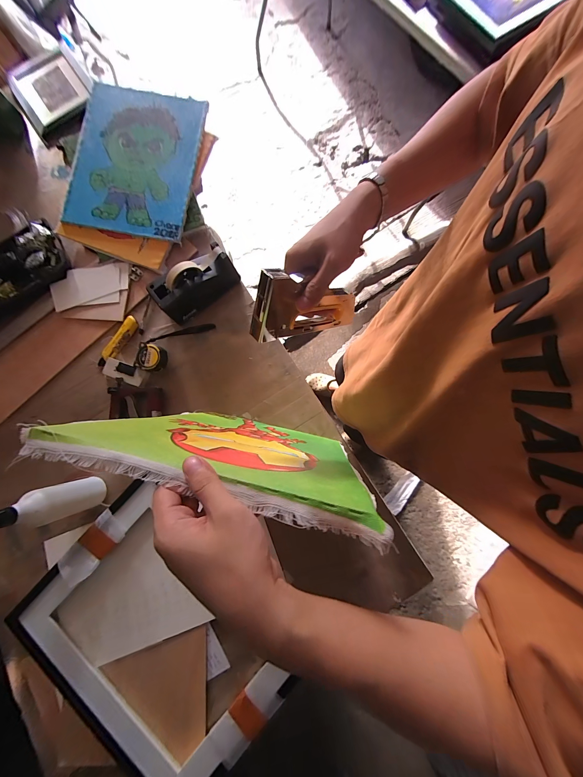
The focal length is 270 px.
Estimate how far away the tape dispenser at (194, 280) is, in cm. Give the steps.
Endpoints: (159, 308), (230, 258)
Real span ≈ 20.7 cm
Span in the image = √((230 − 159)² + (308 − 258)²) = 87 px
Depth = focal length × real span / span in the image = 270 × 20.7 / 87 = 64.2 cm
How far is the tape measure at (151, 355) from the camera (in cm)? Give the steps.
Endpoints: (135, 359), (168, 359)
Real span ≈ 8.2 cm
Span in the image = 168 − 135 = 33 px
Depth = focal length × real span / span in the image = 270 × 8.2 / 33 = 67.1 cm
